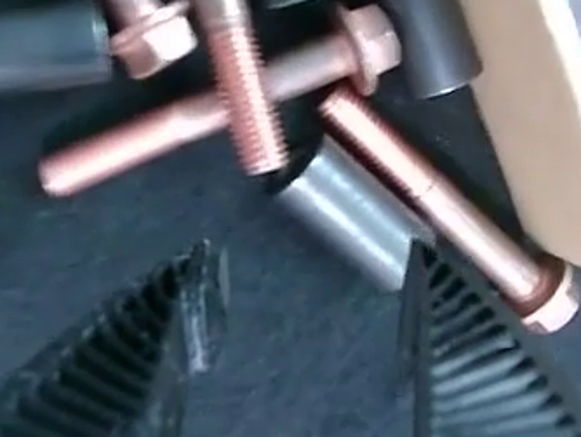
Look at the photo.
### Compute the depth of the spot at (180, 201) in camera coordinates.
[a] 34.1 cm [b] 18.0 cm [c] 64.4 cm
[b]

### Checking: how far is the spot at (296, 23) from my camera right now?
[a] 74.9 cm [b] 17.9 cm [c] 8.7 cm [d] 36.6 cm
[b]

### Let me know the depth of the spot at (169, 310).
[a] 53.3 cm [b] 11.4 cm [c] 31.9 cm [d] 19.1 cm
[b]

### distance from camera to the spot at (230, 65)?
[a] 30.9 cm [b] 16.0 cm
[b]

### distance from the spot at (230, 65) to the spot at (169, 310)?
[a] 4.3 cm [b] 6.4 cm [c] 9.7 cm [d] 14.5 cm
[b]

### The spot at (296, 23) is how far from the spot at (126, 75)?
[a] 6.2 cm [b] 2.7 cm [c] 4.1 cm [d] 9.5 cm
[c]

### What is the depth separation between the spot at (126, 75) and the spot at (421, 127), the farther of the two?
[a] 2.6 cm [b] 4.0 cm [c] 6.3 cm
[a]

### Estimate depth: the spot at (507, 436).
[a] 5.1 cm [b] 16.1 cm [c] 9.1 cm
[c]

